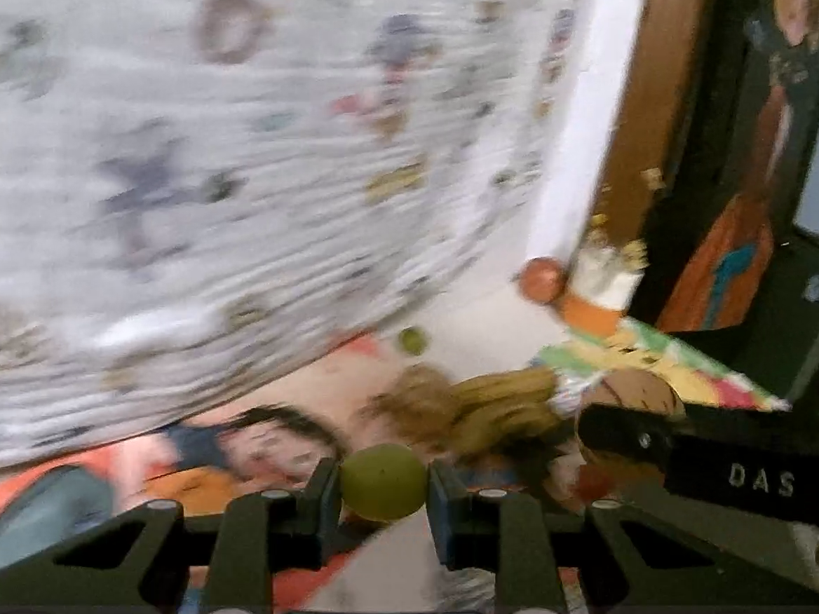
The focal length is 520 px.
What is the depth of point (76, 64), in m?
0.150
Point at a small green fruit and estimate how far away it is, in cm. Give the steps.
Pixel: (383, 481)
Edges: (383, 444), (383, 521)
Size in the image = 521 - 444 = 77 px
True size: about 2.2 cm
Depth = focal length * true size / size in the image = 520 * 2.2 / 77 = 14.9 cm
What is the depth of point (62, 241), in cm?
18.1
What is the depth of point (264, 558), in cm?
7.8
